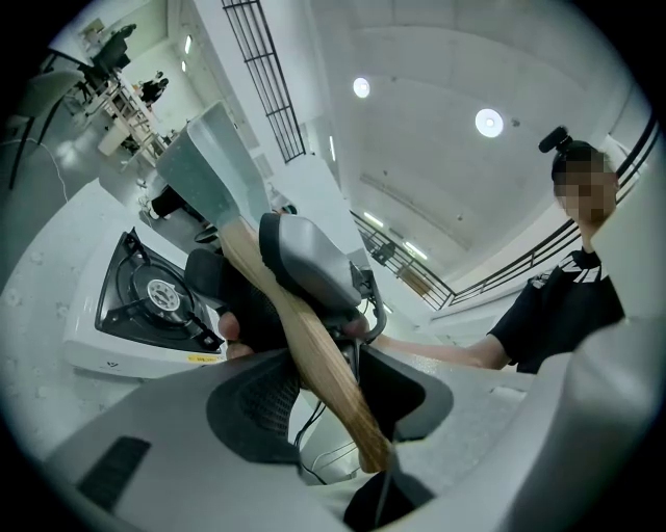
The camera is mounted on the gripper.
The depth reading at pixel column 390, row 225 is 7.1 metres.
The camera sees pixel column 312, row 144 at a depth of 5.9 metres.
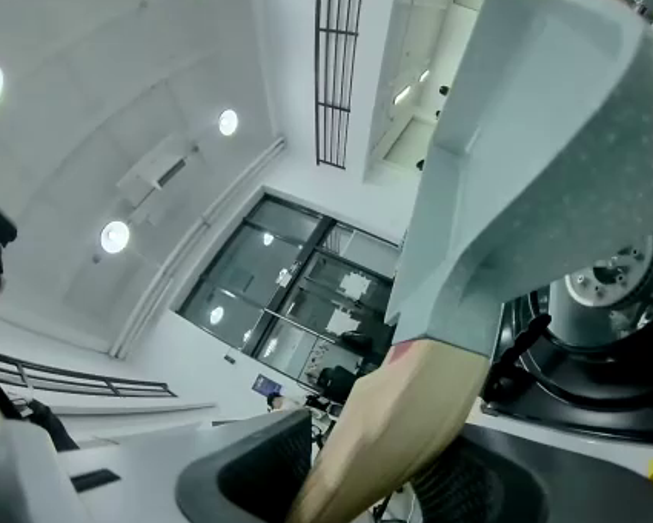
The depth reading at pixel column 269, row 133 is 6.0 metres.
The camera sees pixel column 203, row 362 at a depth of 3.9 metres.
